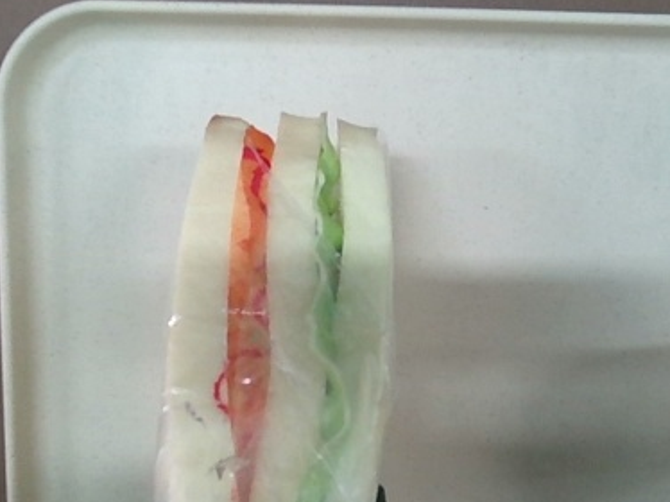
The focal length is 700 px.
Prompt: Where along the depth axis is the spot at pixel column 90, row 221, counting from the camera?
Response: 8.3in.

Prompt: Estimate the distance between the camera and the wrapped sandwich at column 273, row 418.
Response: 4.7in.

Prompt: What distance separates the spot at pixel column 362, row 359 from the camera?
Response: 4.9in.

Prompt: How far away from the viewer does the spot at pixel column 647, row 133 sit?
Response: 8.1in.

Prompt: Can you tell how far the spot at pixel column 133, row 418 is from the camera?
Response: 8.6in.

Prompt: Give me the range from the camera to the spot at pixel column 583, row 316.
Response: 8.3in.

Prompt: How far is it from the spot at pixel column 516, row 450 over to the wrapped sandwich at column 273, row 418?
Response: 5.0in.

